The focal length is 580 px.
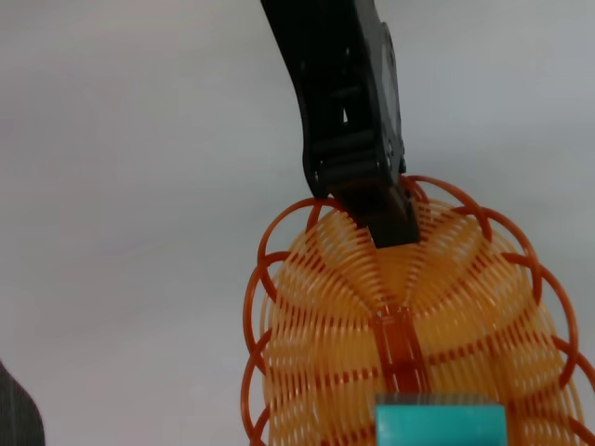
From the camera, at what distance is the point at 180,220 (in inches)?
15.83

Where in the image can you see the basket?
(316, 317)

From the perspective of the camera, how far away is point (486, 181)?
366mm

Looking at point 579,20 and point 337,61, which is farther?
point 579,20

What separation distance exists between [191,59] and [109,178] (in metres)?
0.11

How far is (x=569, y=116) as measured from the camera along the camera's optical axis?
14.61 inches

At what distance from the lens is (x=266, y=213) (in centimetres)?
39.2

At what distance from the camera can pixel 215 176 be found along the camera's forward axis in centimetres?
40.9

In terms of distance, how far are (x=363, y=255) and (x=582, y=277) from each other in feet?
0.56

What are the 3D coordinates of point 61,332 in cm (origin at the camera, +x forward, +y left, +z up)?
(38.9, 14.7, -7.7)

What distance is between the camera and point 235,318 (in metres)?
0.37

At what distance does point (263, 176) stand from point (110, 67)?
0.16 metres

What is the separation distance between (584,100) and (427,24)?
11.6 centimetres

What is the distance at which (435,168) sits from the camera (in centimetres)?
37.4

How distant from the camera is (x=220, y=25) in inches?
17.82

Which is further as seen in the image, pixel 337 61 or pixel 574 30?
pixel 574 30

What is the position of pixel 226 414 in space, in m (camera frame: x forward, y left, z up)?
(0.354, 0.034, -0.121)
